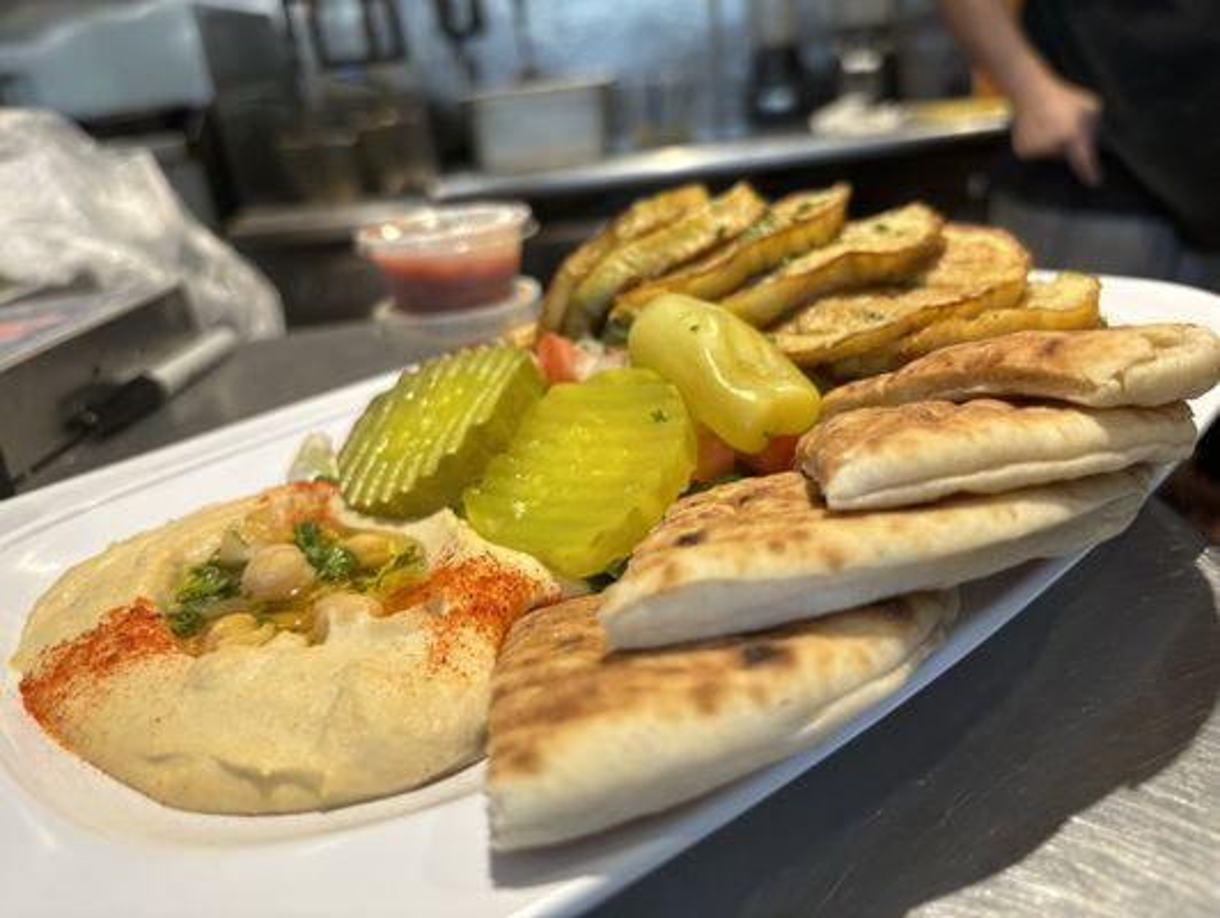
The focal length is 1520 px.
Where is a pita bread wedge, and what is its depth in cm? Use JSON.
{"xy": [838, 551], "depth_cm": 25.0}
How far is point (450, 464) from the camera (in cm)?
33.8
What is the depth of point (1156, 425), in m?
0.267
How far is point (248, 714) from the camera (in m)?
0.275
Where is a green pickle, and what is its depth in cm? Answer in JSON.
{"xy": [588, 471], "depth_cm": 32.2}
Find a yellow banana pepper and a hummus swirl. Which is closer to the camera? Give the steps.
Yellow banana pepper: at (723, 370), depth ~ 32.5 cm
Hummus swirl: at (280, 682), depth ~ 28.0 cm
Compare the depths: 28.0 < 32.5
Closer to the camera: hummus swirl
